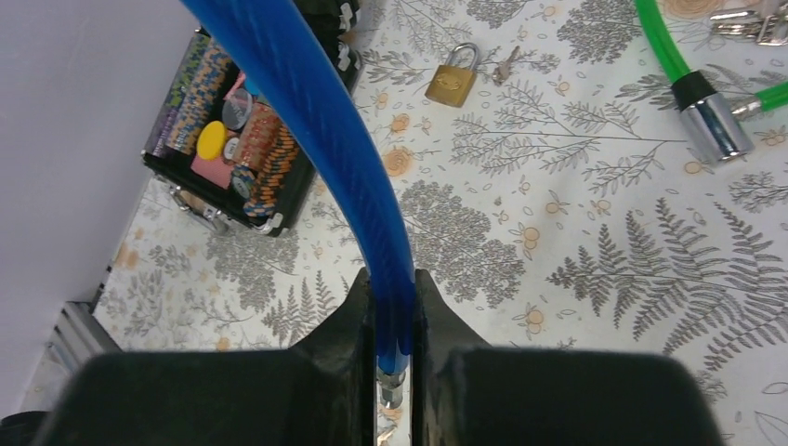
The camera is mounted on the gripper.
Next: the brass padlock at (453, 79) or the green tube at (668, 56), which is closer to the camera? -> green tube
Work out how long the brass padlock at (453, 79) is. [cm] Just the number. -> 6.1
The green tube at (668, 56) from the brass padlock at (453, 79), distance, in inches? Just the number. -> 6.2
